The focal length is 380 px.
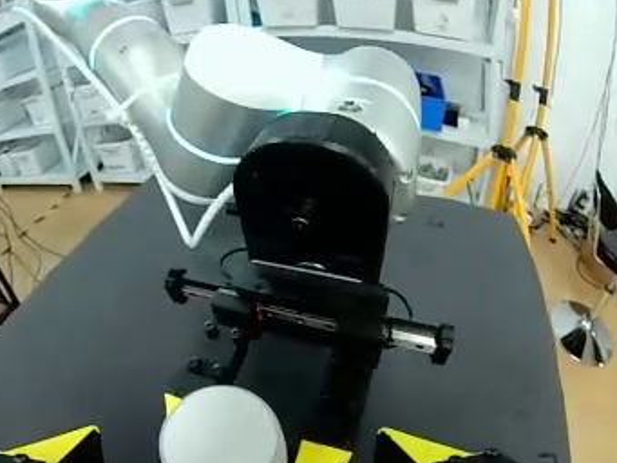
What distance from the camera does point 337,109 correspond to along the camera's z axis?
24.4 centimetres

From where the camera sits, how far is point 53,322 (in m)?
0.389

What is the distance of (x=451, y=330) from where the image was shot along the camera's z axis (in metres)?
0.166

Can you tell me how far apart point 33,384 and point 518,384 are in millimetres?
527

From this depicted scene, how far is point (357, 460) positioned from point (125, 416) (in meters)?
0.217

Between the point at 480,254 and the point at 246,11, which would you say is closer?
the point at 480,254

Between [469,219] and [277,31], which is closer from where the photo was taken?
[469,219]

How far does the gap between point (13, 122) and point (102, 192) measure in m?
1.114

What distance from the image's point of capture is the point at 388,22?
142.1cm

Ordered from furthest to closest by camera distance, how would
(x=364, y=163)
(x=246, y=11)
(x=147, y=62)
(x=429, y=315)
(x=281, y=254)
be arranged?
(x=246, y=11)
(x=429, y=315)
(x=147, y=62)
(x=281, y=254)
(x=364, y=163)

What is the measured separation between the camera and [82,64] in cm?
37.6

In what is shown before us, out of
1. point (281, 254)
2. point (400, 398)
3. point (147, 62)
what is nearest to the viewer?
point (281, 254)

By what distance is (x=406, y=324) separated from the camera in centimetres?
16.9

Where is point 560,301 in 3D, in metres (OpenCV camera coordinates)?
(1.238, 0.260, 1.541)

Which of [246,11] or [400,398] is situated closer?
[400,398]

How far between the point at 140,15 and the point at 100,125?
2067 mm

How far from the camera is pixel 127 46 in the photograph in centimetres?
36.0

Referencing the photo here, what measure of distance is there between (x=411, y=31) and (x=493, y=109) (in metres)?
0.545

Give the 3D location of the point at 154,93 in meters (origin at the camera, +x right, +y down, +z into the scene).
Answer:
(-0.150, -0.149, 0.354)

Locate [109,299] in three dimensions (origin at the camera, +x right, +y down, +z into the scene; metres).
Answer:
(-0.247, 0.079, 0.423)

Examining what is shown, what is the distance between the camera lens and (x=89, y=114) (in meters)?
1.964

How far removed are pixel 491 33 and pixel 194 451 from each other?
1.974 m

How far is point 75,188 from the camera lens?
228.3 cm
